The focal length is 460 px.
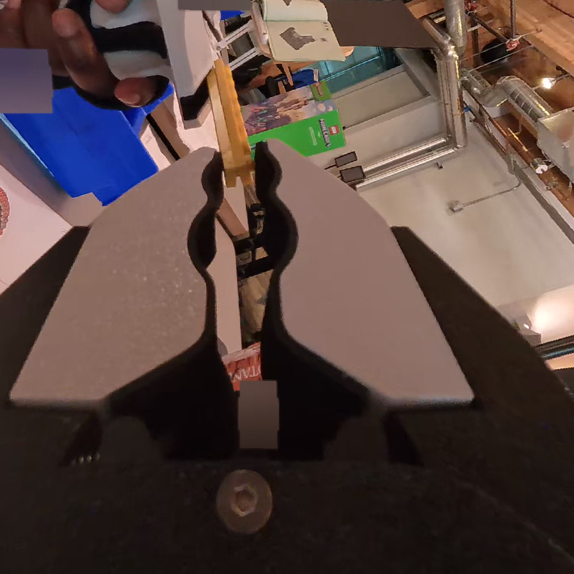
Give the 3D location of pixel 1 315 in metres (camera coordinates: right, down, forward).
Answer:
(-0.047, 0.004, 0.074)

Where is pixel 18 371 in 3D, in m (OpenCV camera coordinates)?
(-0.040, 0.011, 0.068)

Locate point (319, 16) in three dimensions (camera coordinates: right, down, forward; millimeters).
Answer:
(87, -720, 1095)

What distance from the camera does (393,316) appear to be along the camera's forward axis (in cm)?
8.0

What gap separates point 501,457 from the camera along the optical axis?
2.59 inches

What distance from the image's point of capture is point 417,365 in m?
0.074

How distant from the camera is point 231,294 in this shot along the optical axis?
2.837 ft

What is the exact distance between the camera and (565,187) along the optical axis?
4365mm

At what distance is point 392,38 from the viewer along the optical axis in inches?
43.39

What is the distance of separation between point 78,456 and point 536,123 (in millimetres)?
4759

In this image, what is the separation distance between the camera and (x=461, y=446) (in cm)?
6.6

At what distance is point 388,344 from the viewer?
0.076 meters

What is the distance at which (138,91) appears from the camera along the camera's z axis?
0.183 metres
